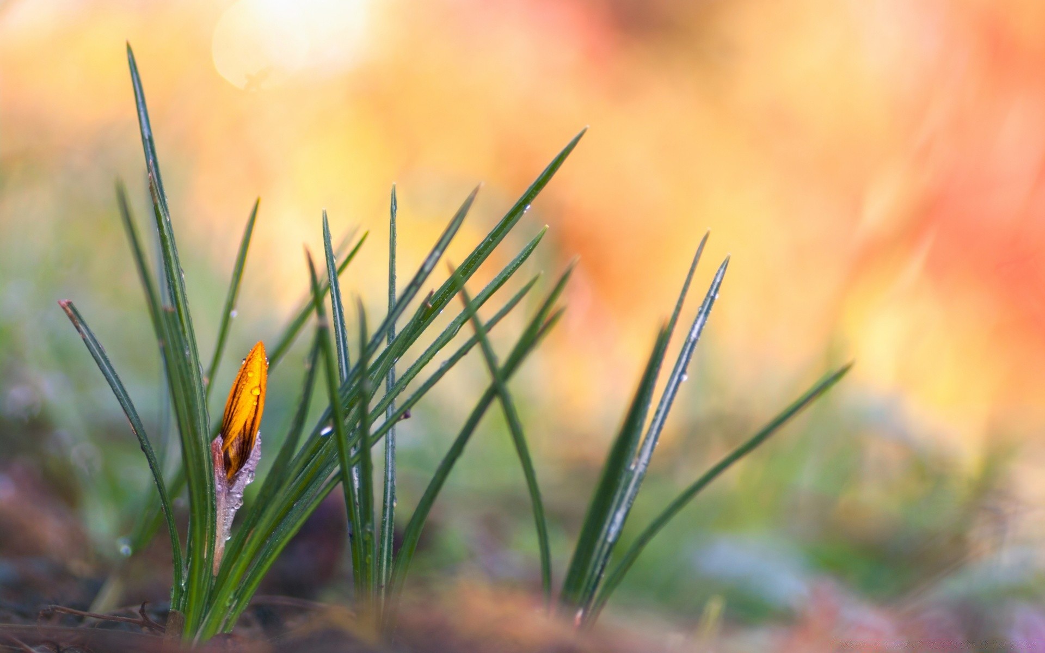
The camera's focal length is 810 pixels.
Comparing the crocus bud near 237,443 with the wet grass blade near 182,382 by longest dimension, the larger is the wet grass blade.
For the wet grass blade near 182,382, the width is 0.4 cm.
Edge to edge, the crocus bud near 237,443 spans 0.8 cm.
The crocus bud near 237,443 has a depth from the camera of 14.0 cm.
